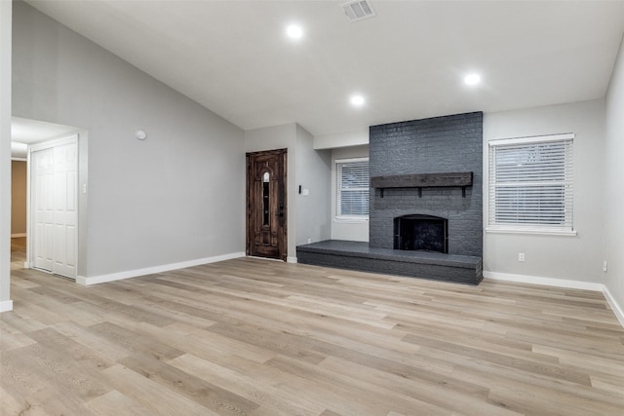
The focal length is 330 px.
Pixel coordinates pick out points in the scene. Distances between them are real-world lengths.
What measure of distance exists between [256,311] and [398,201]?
331 cm

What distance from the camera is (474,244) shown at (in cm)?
508

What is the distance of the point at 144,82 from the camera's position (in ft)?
17.0

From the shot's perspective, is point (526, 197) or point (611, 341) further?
point (526, 197)

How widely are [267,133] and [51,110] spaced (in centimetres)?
342

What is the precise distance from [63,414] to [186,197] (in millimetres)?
4383

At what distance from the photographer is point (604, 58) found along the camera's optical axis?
11.9 feet

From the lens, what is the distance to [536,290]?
430 centimetres

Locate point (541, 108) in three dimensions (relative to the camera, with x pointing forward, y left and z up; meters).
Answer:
(4.66, -3.19, 1.38)

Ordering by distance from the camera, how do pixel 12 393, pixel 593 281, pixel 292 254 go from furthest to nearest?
pixel 292 254
pixel 593 281
pixel 12 393

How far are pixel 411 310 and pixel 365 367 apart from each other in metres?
1.41

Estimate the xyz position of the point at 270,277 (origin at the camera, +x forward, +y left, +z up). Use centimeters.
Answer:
(505, 63, -104)

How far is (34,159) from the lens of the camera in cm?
568

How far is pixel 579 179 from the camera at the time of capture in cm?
445

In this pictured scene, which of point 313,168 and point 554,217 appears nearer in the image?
point 554,217

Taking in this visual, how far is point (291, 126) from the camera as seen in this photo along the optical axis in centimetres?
633

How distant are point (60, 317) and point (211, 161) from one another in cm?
363

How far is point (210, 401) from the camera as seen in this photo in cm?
184

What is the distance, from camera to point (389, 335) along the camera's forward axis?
2.79 m

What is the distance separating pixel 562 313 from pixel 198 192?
17.9 ft

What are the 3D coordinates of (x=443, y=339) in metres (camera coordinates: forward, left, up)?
(2.72, -1.07, -1.07)

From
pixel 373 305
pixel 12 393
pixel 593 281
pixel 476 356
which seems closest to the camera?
pixel 12 393

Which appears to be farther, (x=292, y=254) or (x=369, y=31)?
(x=292, y=254)
